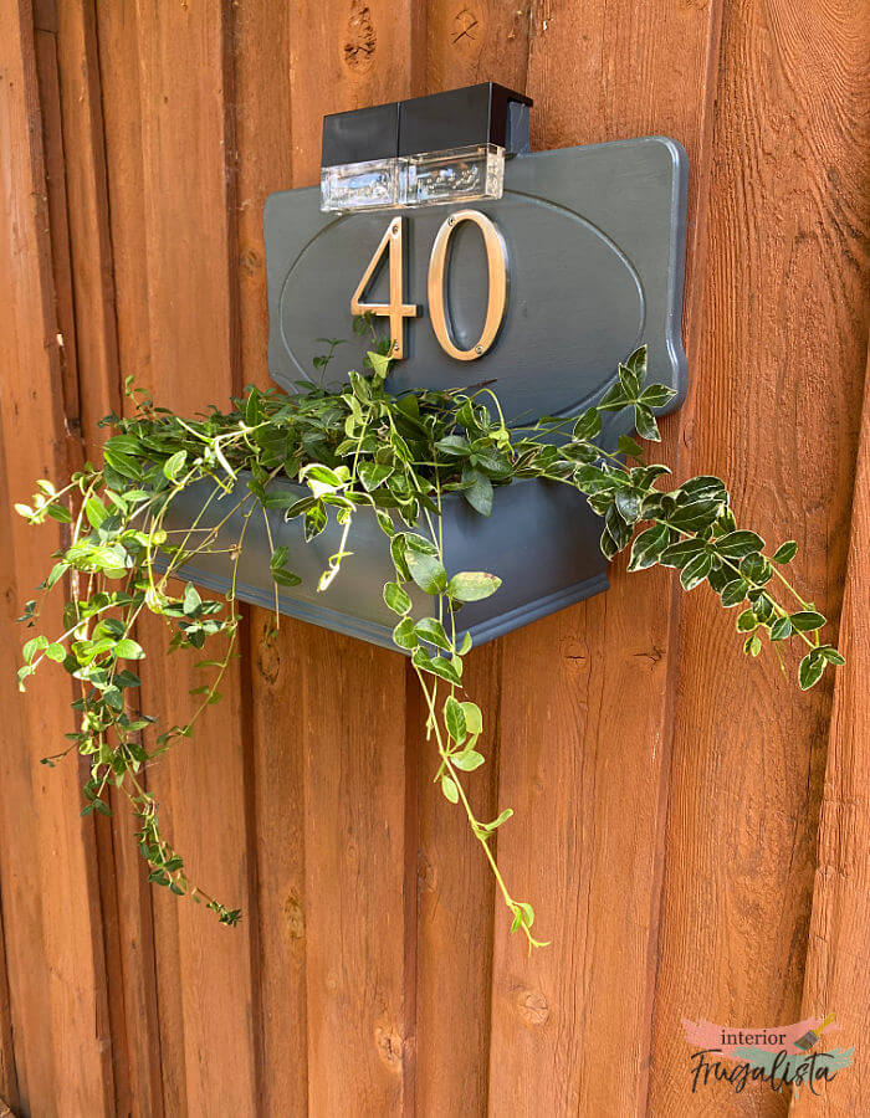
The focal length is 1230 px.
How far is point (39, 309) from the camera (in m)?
1.239
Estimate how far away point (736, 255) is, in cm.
78.6
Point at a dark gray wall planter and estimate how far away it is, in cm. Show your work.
Pixel: (535, 364)
Edge pixels: (300, 618), (650, 137)
Apparent span = sqrt((650 - 300)^2 + (618 - 137)^2) = 595 px
Physical span ≈ 39.3 cm
Depth = focal length * physical span / apparent span = 1230 * 39.3 / 595 = 81.2 cm
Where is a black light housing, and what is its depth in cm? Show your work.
Pixel: (423, 149)
Edge pixels: (321, 174), (527, 122)
Apparent span = sqrt((527 - 321)^2 + (174 - 122)^2) = 212 px
Physical span ≈ 15.0 cm
Depth = focal length * physical span / apparent span = 1230 * 15.0 / 212 = 87.0 cm
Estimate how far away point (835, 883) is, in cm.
78.8
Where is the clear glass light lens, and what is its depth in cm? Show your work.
Pixel: (415, 179)
Edge pixels: (321, 191), (503, 169)
Apparent span = sqrt((503 - 321)^2 + (191 - 169)^2) = 183 px
Physical span ≈ 13.2 cm
Depth = focal length * physical span / apparent span = 1230 * 13.2 / 183 = 88.7 cm
